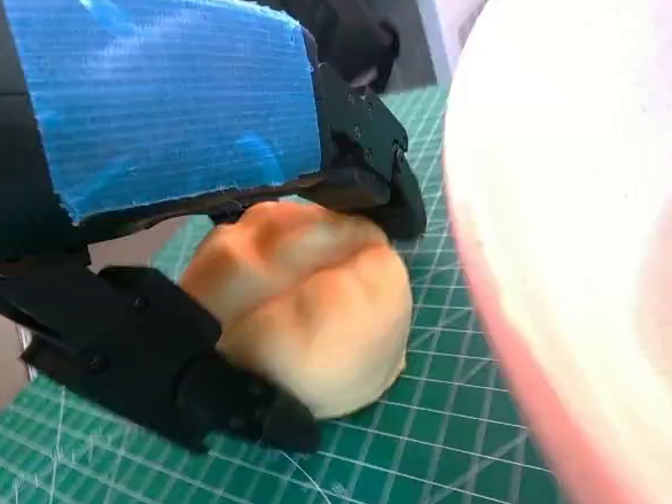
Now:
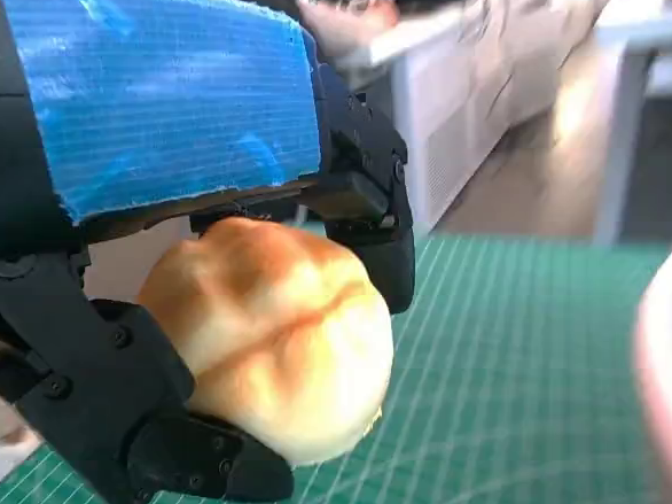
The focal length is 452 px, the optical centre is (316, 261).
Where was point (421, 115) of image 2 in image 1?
[447, 3]
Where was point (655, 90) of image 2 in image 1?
out of view
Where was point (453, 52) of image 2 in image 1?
out of view
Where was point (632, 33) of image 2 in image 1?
out of view
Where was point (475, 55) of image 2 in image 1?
out of view
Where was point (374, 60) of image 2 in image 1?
out of view
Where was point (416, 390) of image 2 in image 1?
[427, 222]
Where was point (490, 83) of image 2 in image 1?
out of view
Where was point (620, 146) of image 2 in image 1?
out of view
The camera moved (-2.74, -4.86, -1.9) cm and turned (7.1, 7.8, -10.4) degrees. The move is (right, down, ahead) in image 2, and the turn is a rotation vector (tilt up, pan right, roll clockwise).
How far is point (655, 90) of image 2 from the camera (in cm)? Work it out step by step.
In image 1: out of view, so can't triangulate
Estimated depth ≈ 92.7 cm
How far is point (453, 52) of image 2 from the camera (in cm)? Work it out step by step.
In image 1: out of view, so can't triangulate
Estimated depth ≈ 160.8 cm
